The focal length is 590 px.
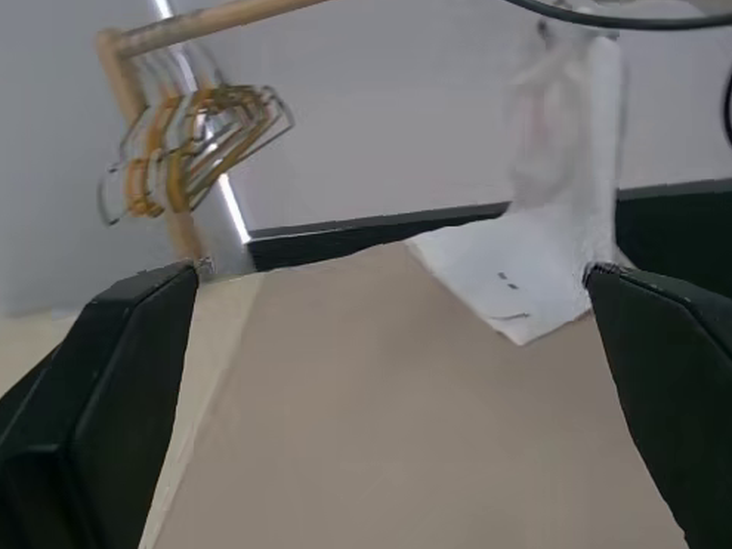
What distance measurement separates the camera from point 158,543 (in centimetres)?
36.6

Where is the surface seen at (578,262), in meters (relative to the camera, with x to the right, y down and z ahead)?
(0.205, -0.012, 0.574)

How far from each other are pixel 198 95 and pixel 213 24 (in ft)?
0.277

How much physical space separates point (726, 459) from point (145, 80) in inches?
28.79

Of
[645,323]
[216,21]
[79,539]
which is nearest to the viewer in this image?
[79,539]

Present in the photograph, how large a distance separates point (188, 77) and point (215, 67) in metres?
0.036

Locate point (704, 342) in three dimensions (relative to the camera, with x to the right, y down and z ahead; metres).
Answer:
(0.041, 0.008, 0.073)

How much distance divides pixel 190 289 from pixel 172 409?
20 mm

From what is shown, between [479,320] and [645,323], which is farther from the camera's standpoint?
[479,320]

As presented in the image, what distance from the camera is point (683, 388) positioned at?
78 mm

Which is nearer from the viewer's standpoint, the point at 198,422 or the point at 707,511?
the point at 707,511

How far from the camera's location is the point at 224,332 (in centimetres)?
61.6

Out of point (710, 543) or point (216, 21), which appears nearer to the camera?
point (710, 543)

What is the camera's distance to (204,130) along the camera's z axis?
2.256 feet

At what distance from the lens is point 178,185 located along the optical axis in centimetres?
61.2

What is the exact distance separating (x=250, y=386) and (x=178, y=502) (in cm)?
13.0

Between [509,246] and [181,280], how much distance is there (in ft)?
1.897

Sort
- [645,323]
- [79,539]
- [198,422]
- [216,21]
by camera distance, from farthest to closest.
[216,21] → [198,422] → [645,323] → [79,539]

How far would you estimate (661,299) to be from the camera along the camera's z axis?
8.2 cm

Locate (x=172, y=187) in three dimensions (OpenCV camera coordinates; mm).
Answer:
(-206, -93, 605)

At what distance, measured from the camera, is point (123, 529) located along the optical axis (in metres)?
0.070

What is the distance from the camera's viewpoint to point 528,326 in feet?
1.653

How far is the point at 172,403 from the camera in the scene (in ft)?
0.286
